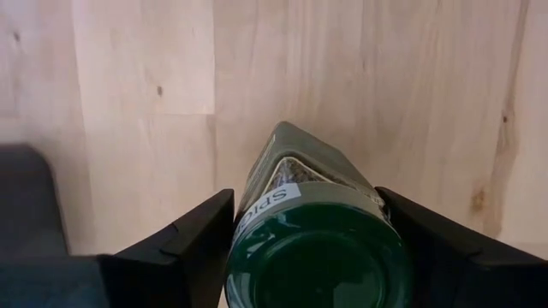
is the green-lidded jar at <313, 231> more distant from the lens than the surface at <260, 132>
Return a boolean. false
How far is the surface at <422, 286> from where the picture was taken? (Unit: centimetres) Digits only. 7.2
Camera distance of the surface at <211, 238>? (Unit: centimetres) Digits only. 7.6
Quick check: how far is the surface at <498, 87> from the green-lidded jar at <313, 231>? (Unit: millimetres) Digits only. 185
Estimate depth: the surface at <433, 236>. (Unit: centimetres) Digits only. 6.7
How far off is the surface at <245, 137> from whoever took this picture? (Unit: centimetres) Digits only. 18.7
